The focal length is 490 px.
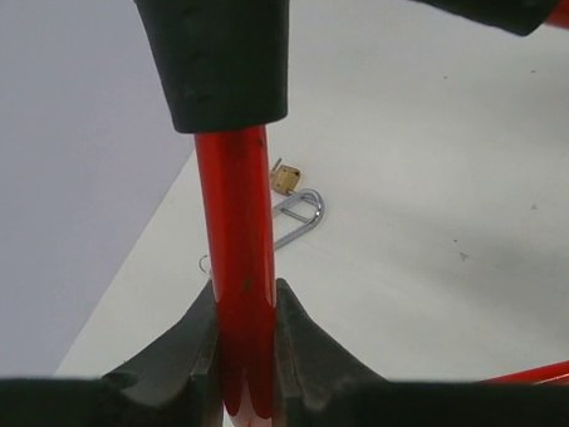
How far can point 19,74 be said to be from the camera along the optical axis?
1.733 feet

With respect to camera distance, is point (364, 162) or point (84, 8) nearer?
point (364, 162)

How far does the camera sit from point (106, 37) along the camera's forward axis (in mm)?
576

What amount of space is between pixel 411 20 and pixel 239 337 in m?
0.519

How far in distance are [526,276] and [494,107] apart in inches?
6.19

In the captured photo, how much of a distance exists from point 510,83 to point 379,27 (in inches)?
7.55

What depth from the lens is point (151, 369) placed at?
8.0cm

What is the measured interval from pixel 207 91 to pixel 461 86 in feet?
1.425

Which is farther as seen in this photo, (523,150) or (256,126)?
(523,150)

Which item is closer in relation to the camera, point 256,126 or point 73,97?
point 256,126

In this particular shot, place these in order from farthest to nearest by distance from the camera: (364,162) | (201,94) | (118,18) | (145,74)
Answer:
(145,74) → (118,18) → (364,162) → (201,94)

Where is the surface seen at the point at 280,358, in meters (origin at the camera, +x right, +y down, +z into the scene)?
(-0.001, 0.027, 0.090)

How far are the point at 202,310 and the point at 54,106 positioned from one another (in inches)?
20.98

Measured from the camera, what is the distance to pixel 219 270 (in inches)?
3.79

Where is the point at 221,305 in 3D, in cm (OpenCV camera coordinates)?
(-1.3, 1.9, 10.1)

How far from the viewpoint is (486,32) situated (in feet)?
1.545

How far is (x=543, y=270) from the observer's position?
1.130ft

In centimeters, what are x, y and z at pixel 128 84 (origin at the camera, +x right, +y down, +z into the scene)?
(-19.6, -16.2, 60.8)

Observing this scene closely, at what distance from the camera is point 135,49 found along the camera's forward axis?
601mm

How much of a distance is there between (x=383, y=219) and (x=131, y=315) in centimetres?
35.0

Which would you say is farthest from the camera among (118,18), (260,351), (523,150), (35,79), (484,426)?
(118,18)

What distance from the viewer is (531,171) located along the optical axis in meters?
0.382

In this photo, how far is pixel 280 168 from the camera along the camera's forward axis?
545 mm
